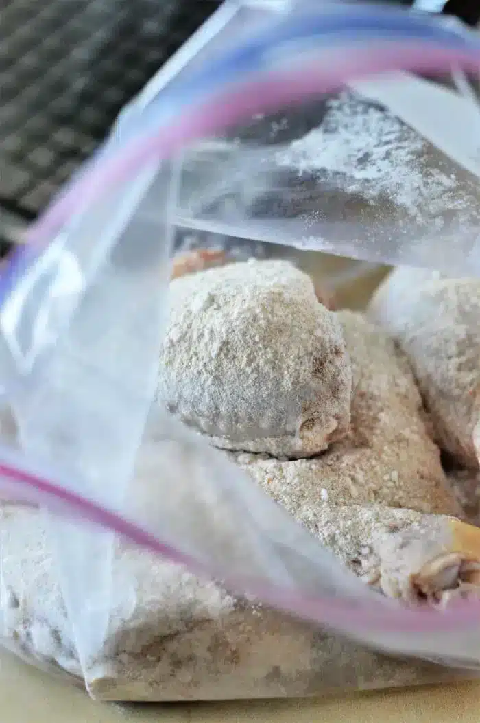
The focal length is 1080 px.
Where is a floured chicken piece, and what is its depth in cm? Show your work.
Location: (369, 443)
Edge pixels: (306, 523), (406, 360)
Size in the image = sqrt((406 - 306)**2 + (523 - 360)**2) = 191 px
True size ~ 5.8 cm
Distance = focal length * true size / size in the image = 1080 * 5.8 / 191 = 32.8 cm
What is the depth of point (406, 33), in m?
0.33
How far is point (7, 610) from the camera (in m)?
0.31
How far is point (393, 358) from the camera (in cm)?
35.7
